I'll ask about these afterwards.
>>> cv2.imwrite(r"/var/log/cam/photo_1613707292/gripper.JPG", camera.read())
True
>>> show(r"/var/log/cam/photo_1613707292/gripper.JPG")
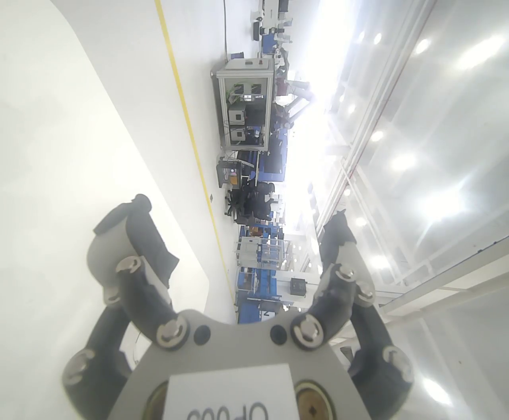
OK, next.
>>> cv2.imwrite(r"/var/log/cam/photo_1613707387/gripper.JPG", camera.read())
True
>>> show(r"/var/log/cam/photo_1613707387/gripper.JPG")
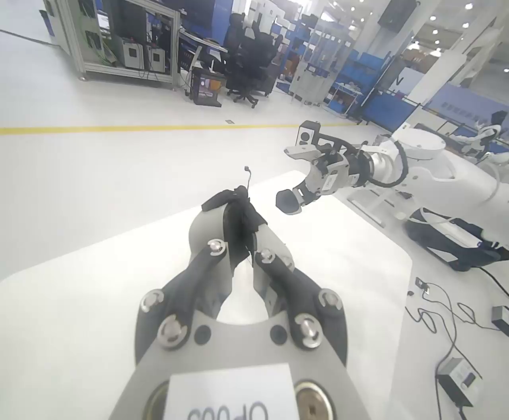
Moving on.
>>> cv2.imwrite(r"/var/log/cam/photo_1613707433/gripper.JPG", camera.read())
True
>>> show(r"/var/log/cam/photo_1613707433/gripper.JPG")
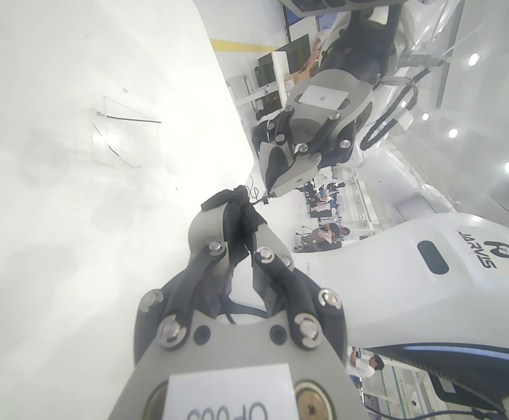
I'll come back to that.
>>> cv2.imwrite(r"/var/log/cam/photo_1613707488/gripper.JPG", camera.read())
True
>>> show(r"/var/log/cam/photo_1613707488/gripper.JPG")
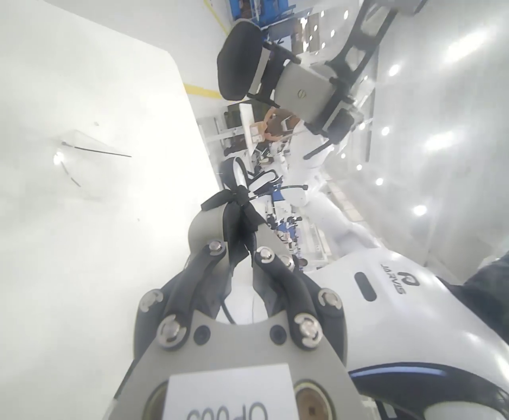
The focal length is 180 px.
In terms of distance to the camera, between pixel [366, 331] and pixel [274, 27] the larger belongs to pixel [274, 27].
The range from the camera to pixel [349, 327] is 1.1 ft.
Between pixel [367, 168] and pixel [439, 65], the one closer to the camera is pixel [439, 65].
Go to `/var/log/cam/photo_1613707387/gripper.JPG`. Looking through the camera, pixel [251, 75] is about 10.9 ft away.
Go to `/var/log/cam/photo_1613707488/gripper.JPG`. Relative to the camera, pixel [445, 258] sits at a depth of 11.7 ft.
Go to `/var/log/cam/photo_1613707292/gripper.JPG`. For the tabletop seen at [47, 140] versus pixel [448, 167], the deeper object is pixel [448, 167].
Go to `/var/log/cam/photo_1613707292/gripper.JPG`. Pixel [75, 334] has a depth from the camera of 0.8 ft.
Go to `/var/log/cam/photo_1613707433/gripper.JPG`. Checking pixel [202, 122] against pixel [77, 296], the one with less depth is pixel [77, 296].
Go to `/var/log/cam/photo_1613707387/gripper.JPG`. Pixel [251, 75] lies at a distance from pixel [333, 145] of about 12.5 ft.
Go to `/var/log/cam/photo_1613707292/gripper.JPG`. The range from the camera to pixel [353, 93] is 20.3 ft.
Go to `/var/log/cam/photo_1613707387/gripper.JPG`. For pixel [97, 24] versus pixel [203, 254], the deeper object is pixel [97, 24].
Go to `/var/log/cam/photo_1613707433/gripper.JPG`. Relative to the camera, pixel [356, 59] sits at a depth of 0.6 ft.
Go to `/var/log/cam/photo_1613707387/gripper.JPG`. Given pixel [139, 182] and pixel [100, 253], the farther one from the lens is pixel [139, 182].
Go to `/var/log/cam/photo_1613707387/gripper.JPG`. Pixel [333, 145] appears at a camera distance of 1.1 ft.
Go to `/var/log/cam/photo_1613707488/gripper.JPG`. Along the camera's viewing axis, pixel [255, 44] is 0.5 ft out.
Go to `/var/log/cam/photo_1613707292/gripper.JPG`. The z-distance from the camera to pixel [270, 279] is 21.1 ft.
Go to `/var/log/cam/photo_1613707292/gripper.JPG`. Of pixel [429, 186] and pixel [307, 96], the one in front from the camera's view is pixel [307, 96].
